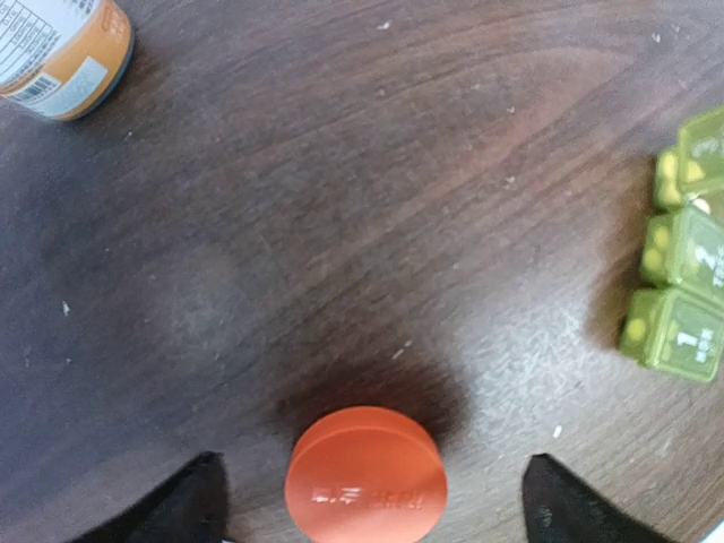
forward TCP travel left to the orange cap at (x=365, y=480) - 0.6 centimetres
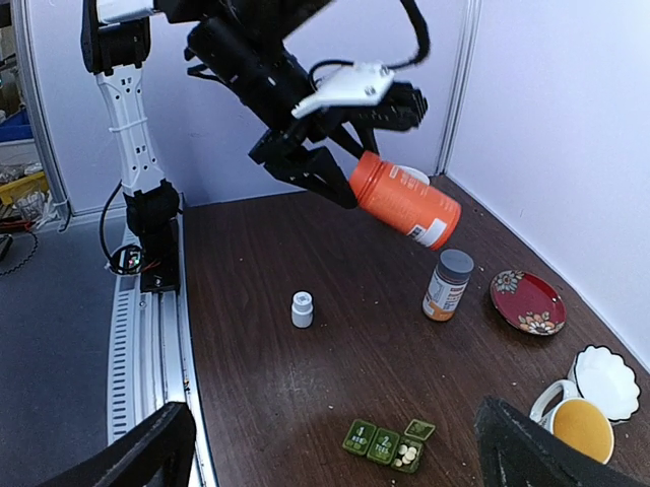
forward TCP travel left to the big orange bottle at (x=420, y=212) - 22.6 centimetres
